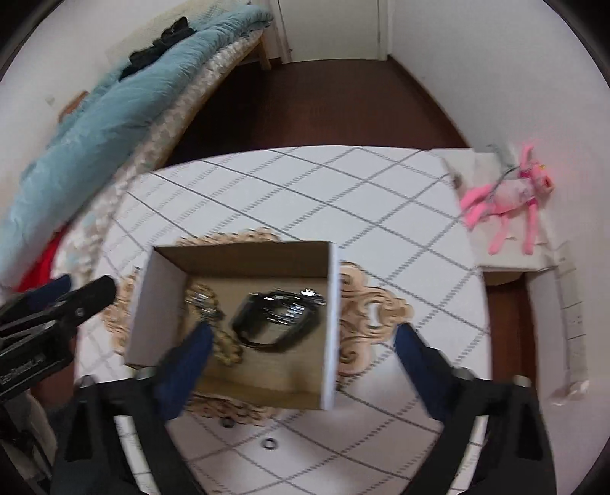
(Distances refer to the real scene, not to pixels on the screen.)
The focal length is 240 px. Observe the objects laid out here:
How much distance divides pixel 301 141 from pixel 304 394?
1.039 m

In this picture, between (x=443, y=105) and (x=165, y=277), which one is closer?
(x=165, y=277)

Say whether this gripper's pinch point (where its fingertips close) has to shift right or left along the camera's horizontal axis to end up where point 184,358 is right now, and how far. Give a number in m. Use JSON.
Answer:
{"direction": "left", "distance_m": 0.050}

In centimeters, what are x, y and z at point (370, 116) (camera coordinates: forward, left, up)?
(103.3, -34.6, 74.3)

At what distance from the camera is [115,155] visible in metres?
0.348

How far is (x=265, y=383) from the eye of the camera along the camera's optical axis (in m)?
0.196

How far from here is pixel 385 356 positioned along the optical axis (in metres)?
0.194

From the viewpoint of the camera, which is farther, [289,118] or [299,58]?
[299,58]

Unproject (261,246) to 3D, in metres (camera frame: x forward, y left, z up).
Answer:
(0.183, 0.033, 0.009)

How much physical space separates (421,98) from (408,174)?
54.05 inches

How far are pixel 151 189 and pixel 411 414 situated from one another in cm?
48.7

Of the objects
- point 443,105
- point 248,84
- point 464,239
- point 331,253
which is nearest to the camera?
point 331,253

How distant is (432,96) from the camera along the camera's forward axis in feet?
3.187

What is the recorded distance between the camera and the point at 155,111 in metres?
0.418

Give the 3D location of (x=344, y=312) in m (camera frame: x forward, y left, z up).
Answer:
(0.217, -0.038, -0.051)

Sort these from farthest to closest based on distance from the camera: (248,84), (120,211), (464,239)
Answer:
(248,84) → (120,211) → (464,239)

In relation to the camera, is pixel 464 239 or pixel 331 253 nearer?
pixel 331 253

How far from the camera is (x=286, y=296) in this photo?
22.3 centimetres

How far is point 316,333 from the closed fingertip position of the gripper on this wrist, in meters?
0.087

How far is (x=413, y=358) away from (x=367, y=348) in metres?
0.122

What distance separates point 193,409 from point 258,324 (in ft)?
0.399

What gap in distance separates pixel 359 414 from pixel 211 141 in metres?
1.330

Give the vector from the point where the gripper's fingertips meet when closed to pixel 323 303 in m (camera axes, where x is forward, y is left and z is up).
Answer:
(0.090, -0.017, -0.006)

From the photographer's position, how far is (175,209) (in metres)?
0.305

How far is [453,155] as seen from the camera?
0.579 m

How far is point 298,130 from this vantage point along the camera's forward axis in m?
1.032

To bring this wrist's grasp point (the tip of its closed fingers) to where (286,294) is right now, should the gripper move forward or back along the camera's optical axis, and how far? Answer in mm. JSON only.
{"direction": "forward", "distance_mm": 94}
